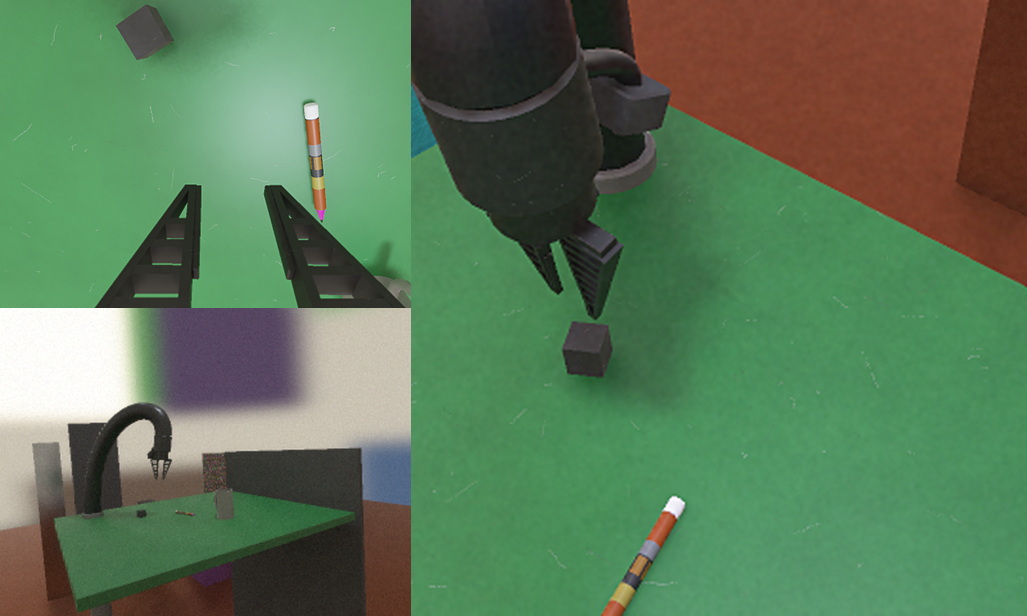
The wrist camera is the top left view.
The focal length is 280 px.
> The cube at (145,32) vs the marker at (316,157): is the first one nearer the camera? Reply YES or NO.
YES
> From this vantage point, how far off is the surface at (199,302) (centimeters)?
35.1 cm or so.
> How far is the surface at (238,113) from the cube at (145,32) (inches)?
I'd say 4.1 in.
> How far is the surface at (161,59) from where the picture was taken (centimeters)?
24.1 cm from the camera.
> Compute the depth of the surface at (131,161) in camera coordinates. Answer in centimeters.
The surface at (131,161) sits about 28.3 cm away.
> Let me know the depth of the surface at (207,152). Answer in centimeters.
Looks like 27.1 cm.
